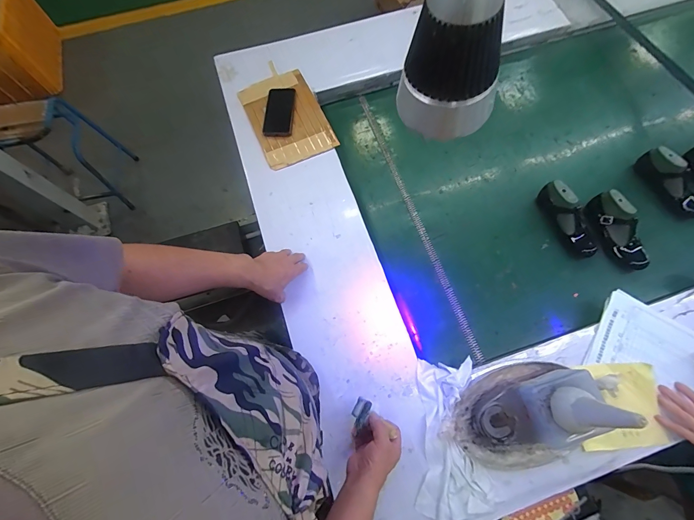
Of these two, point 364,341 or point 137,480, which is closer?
point 137,480

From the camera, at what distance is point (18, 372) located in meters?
0.181

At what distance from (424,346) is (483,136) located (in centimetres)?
65.3

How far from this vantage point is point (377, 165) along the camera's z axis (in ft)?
3.134

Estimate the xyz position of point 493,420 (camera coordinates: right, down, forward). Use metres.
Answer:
(0.288, 0.315, 0.638)

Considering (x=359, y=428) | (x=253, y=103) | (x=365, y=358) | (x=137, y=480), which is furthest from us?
(x=253, y=103)

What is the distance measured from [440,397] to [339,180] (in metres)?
0.579

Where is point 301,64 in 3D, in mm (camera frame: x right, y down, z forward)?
(-166, -721, 1228)

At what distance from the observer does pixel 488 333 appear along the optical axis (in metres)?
0.758

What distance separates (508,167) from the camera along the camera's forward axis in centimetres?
94.0

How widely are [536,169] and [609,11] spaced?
640mm

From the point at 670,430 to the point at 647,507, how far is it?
1115mm

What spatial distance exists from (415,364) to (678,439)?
1.696 ft

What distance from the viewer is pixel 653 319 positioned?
71.7 centimetres

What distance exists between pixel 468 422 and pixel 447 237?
17.36 inches

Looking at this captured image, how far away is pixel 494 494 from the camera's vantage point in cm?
60.4

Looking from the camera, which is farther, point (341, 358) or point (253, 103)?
point (253, 103)

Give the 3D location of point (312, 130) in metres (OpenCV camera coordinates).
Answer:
(-0.095, -0.366, 0.942)

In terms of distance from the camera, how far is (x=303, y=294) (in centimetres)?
76.7

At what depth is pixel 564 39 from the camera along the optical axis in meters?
1.122

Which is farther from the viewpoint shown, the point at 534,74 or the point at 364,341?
the point at 534,74

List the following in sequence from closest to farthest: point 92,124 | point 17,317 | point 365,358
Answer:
1. point 17,317
2. point 365,358
3. point 92,124

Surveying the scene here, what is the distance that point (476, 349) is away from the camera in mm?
750
